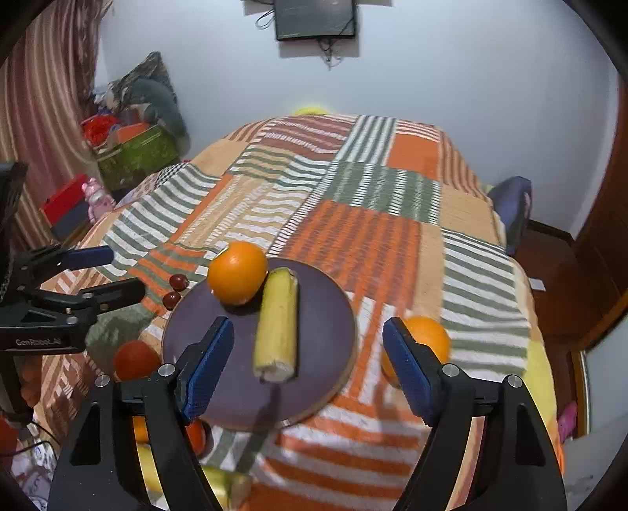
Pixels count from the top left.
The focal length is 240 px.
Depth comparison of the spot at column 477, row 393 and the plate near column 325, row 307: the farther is the plate near column 325, row 307.
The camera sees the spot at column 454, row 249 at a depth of 11 inches.
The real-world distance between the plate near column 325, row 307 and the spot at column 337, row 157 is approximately 14 inches.
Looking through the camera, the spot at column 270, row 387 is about 7 inches away.
